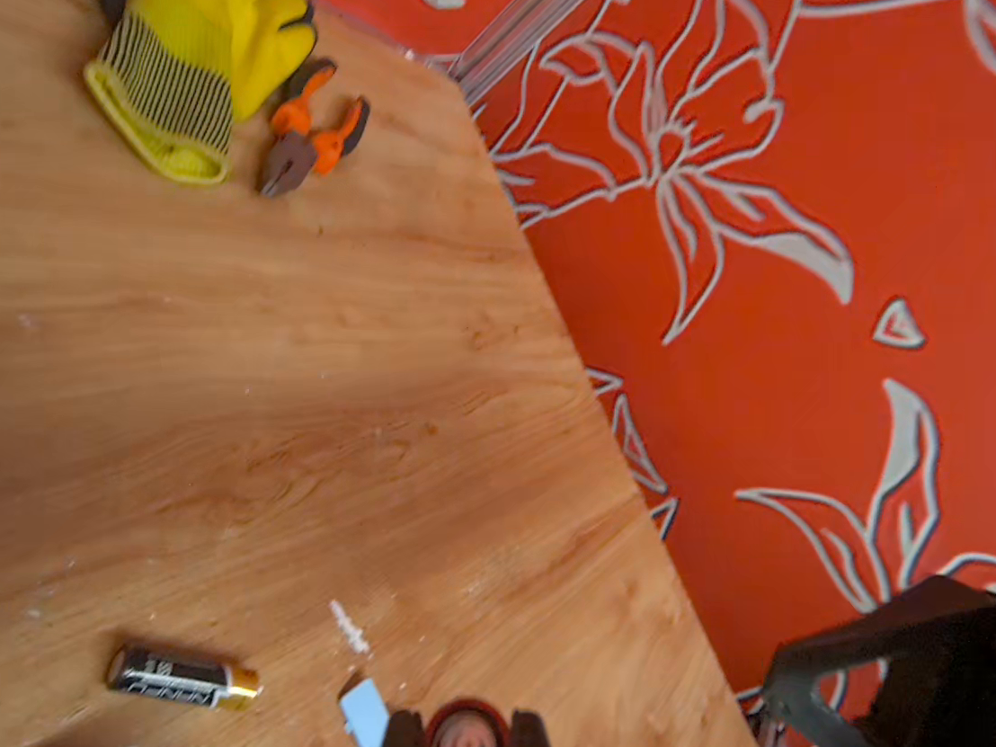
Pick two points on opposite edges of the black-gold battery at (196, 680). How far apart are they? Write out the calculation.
Real span ≈ 5.1 cm
Endpoints: (109, 665), (259, 692)
Apparent span = sqrt((259 - 109)^2 + (692 - 665)^2) = 152 px
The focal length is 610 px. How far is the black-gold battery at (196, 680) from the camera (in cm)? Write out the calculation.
Depth = focal length * real span / apparent span = 610 * 5.1 / 152 = 20.5 cm
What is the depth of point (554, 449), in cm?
49.7
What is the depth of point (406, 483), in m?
0.350
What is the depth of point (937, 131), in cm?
50.9
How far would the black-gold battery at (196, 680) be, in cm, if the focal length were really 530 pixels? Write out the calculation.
Depth = focal length * real span / apparent span = 530 * 5.1 / 152 = 17.8 cm
